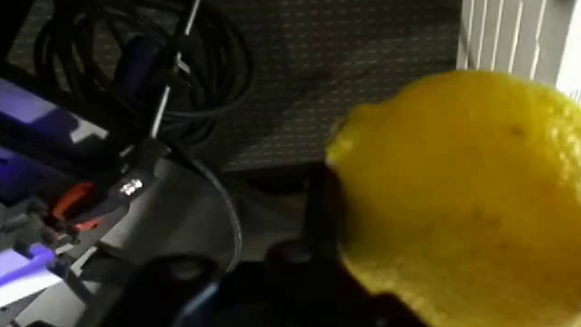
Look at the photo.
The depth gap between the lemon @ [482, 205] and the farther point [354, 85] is 4 ft.
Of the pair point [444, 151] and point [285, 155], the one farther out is point [285, 155].
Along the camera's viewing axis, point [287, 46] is 4 ft out.
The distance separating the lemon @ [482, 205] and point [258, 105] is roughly 5 ft.
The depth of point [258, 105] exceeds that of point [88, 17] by 3 ft.
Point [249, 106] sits 5 ft from the camera.
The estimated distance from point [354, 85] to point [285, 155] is 1 ft.
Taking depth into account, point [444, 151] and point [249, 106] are 5 ft apart.
